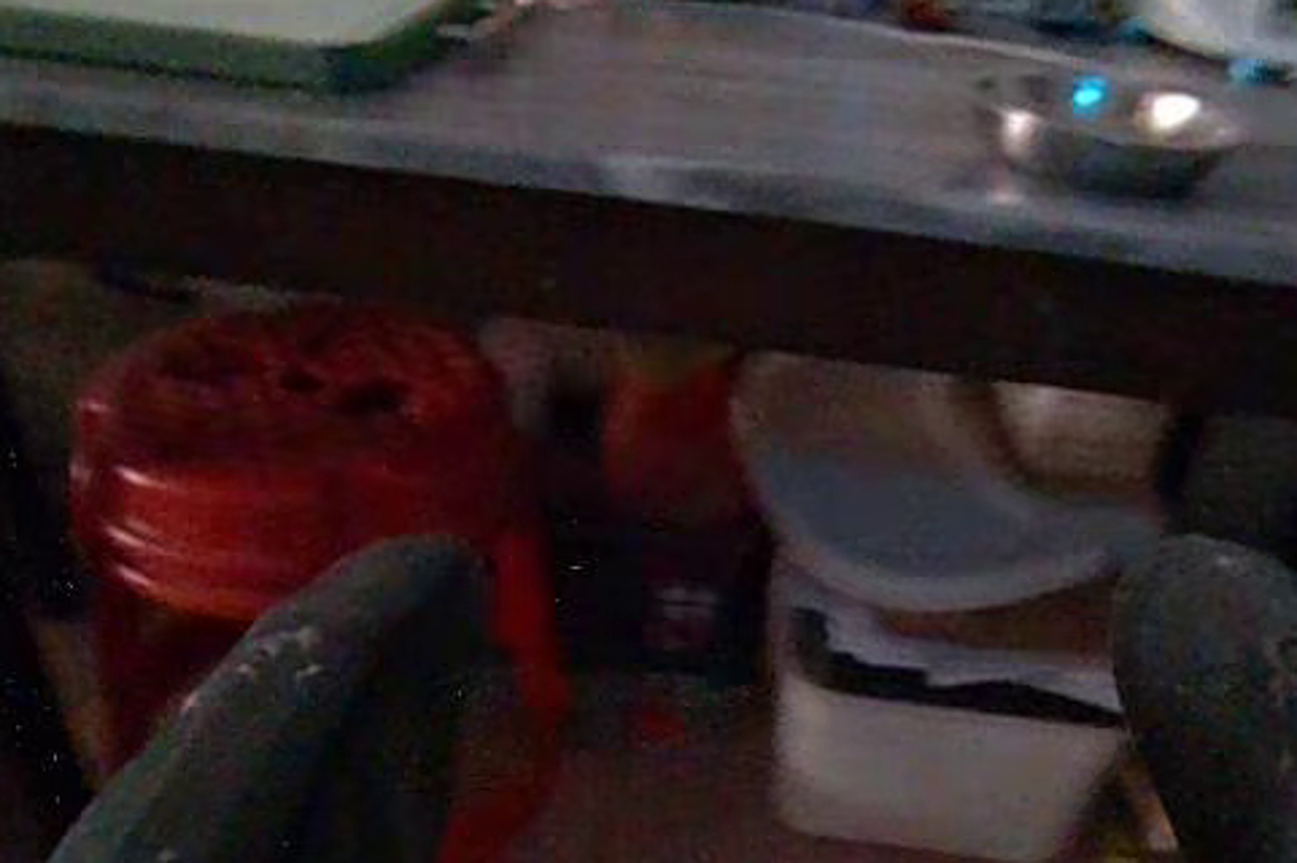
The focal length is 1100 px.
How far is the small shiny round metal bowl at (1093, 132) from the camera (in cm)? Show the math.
True size ~ 11.3 cm
Endpoints: (979, 118), (1233, 150)
Size in the image = sqrt((1233 - 979)**2 + (150 - 118)**2) = 256 px
Depth = focal length * true size / size in the image = 1100 * 11.3 / 256 = 48.6 cm
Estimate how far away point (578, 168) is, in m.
0.460
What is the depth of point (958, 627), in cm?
93.8
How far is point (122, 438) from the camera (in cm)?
69.6
